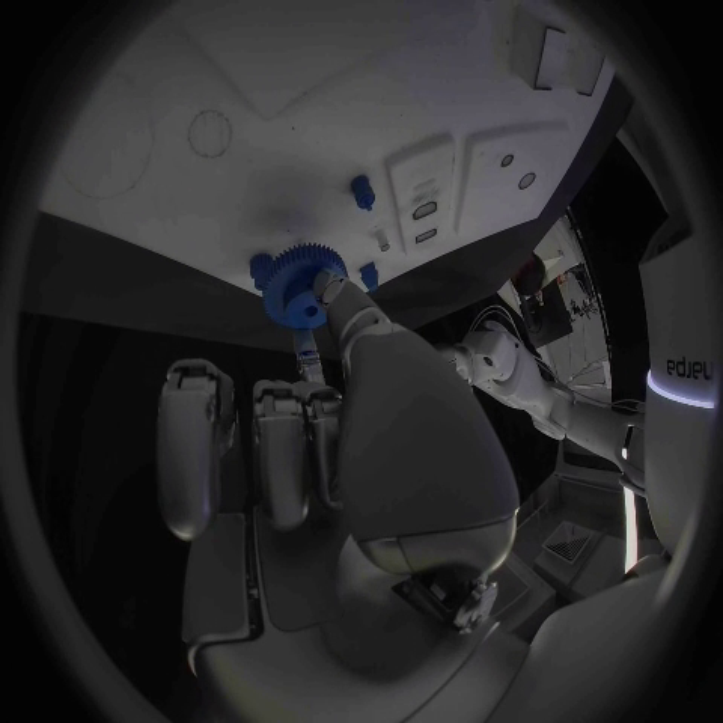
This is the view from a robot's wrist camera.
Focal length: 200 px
1. How far away does the spot at <404, 136> sit from the point where this was shot?
9.9 cm
2. Camera distance of the spot at <268, 164>?
9.2 cm
3. From where this photo was taken, how far away is the spot at <256, 198>?
10.8 cm
